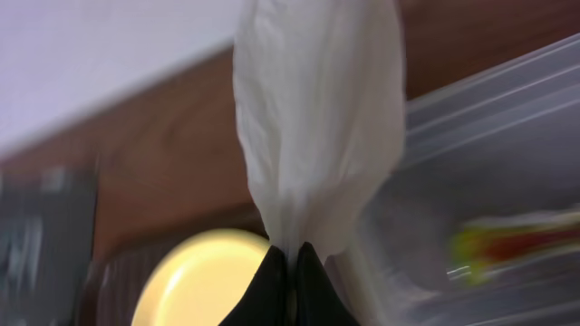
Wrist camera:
Between the spot at (x=68, y=224) and the green-and-yellow wrapper seen at (x=507, y=240), the lens is nearest to the green-and-yellow wrapper seen at (x=507, y=240).
In camera coordinates, the spot at (x=511, y=173) has a depth of 24 cm.
Seen from the camera, the spot at (x=230, y=93) lies at a depth of 37 cm.
The straight-line distance between the spot at (x=511, y=173) and the green-and-yellow wrapper seen at (x=507, y=240) is 5 cm.
The direct distance between the spot at (x=410, y=109) and the spot at (x=26, y=47) works out to 41 cm.
The distance from the spot at (x=217, y=77) to the spot at (x=449, y=162) is 29 cm.
